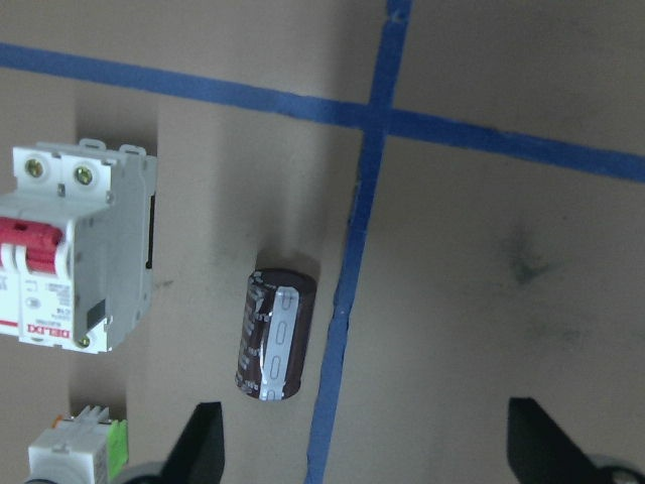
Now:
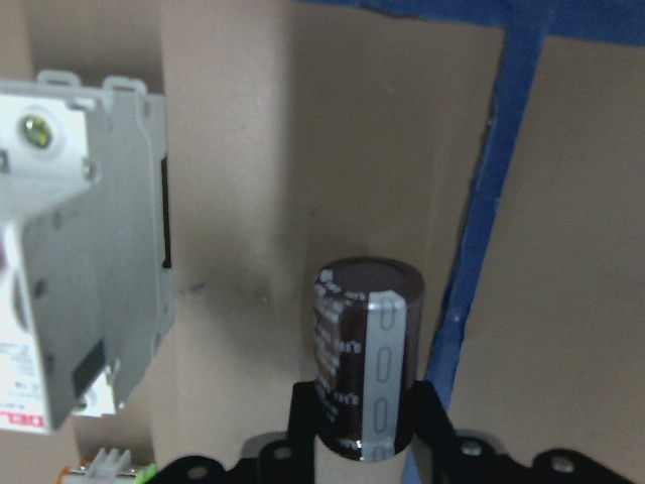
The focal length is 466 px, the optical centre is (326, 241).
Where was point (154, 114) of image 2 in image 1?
[149, 168]
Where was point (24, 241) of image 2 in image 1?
[76, 230]
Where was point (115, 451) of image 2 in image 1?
[97, 407]
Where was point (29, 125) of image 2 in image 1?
[79, 171]
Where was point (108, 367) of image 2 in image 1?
[106, 319]
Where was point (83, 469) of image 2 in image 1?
[72, 418]
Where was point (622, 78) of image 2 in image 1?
[435, 161]
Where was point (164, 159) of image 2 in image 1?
[153, 196]
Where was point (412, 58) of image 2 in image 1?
[309, 144]
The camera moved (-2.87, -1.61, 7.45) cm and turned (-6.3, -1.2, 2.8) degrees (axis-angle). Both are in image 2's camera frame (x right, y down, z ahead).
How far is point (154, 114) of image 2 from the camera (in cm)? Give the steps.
Match in image 1: (149, 168)
Lens distortion: small
With the camera's turn undone = (149, 168) rotated by (6.3, 1.2, -2.8) degrees = (152, 124)
Disparity in y = 124 − 114 = 10 px
Pixels from centre = 124 − 241 = -117 px
Depth = (focal length × move down − pixels from centre × move ahead) / disparity = (466 × (-1.61) − (-117) × 7.45) / 10 = (-750.26 − (-871.65)) / 10 = 121.39 / 10 = 12.1 cm
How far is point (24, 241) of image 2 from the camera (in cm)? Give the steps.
Match in image 1: (76, 230)
Lens distortion: small
With the camera's turn undone = (76, 230) rotated by (6.3, 1.2, -2.8) degrees = (85, 191)
Disparity in x = 85 − 24 = 61 px
Pixels from centre = 85 − 326 = -241 px
Depth = (focal length × move right − pixels from centre × move ahead) / disparity = (466 × (-2.87) − (-241) × 7.45) / 61 = (-1337.42 − (-1795.45)) / 61 = 458.03 / 61 = 7.5 cm
